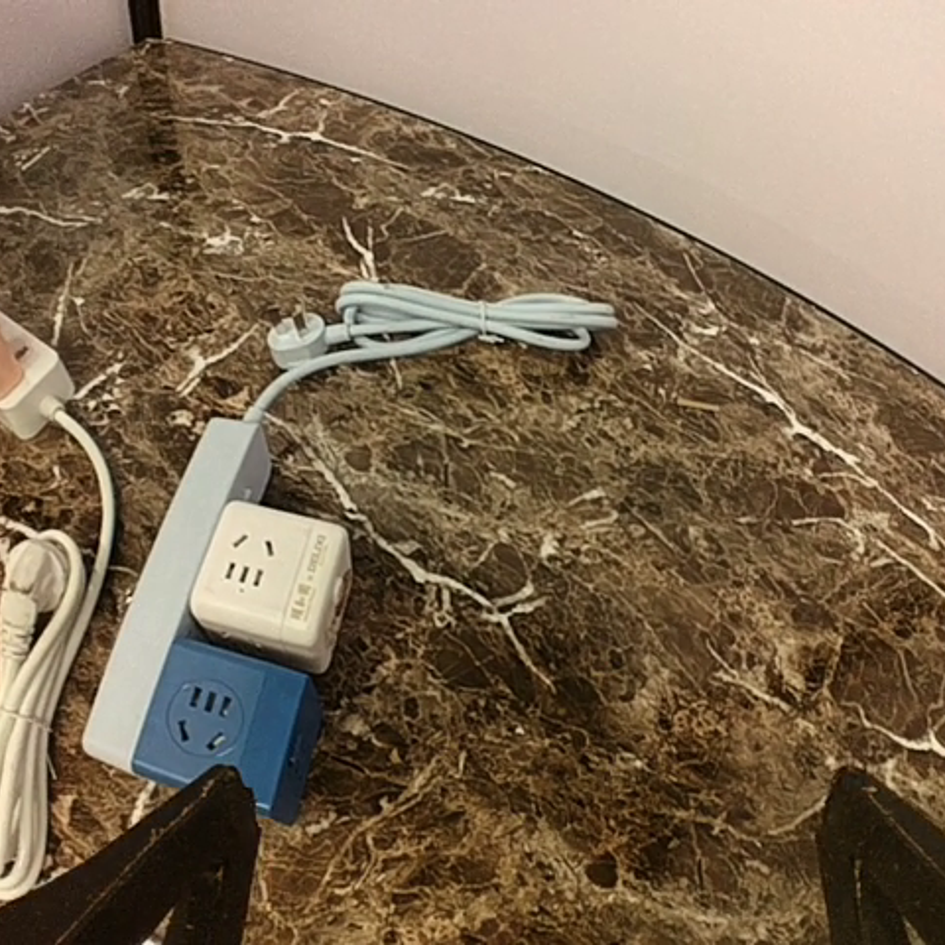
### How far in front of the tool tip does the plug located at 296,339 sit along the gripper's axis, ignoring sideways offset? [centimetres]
About 30.8 cm.

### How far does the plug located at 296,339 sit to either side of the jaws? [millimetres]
Left: 143 mm.

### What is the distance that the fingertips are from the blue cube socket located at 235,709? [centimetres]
About 18.0 cm.

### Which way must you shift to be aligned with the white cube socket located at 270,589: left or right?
Left.

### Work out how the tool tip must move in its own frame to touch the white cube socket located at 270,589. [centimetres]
Left: 11.0 cm; down: 6.6 cm; forward: 15.0 cm.

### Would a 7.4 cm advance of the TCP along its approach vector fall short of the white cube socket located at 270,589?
Yes.

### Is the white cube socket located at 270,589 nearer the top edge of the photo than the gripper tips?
Yes.

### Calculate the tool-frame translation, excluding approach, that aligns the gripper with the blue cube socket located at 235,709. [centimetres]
Left: 11.5 cm; down: 9.1 cm.

